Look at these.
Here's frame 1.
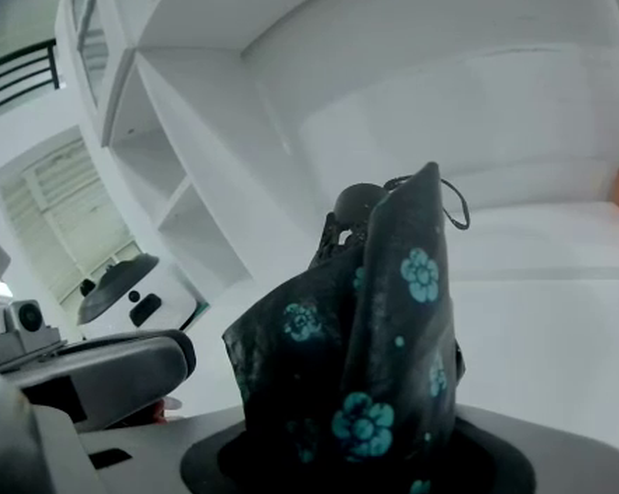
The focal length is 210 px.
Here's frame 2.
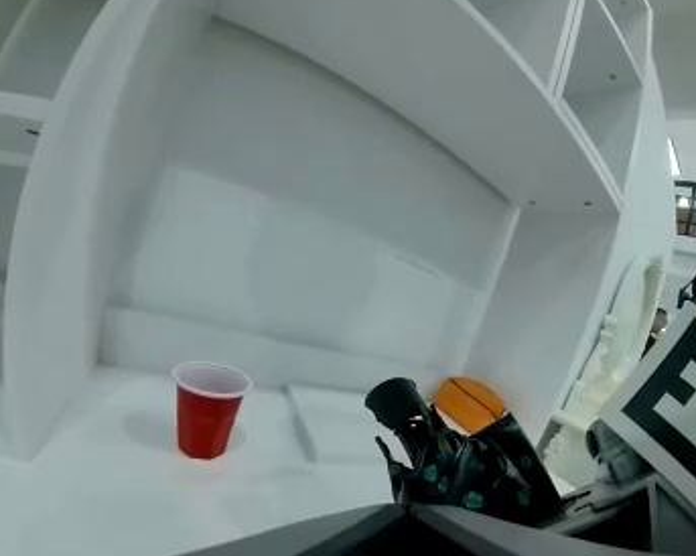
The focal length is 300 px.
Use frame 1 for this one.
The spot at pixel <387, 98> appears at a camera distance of 351 millimetres.
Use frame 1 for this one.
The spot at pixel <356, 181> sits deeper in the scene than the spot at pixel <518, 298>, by 319 millimetres.
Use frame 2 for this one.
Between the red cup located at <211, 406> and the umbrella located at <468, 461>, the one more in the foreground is the umbrella.
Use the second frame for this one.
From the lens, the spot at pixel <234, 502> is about 219 millimetres away.
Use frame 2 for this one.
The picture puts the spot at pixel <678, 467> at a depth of 47 millimetres.
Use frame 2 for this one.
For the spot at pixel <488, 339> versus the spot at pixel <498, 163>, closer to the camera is the spot at pixel <498, 163>.
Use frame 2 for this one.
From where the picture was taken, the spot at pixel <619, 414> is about 72 millimetres away.
